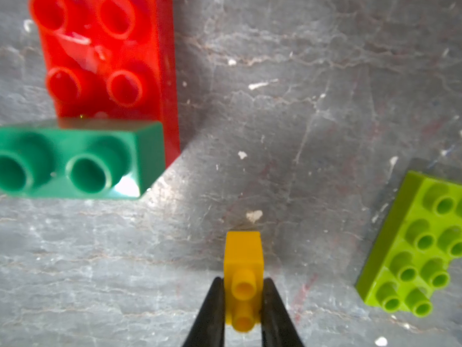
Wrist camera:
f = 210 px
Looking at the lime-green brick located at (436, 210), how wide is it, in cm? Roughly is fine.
~3 cm
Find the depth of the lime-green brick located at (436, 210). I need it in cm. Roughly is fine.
~9 cm
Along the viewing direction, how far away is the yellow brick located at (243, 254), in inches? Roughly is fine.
~3 in
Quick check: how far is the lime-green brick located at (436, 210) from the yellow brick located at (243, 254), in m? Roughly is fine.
~0.08 m
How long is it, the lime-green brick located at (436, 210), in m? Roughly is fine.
~0.06 m
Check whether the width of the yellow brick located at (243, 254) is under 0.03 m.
yes
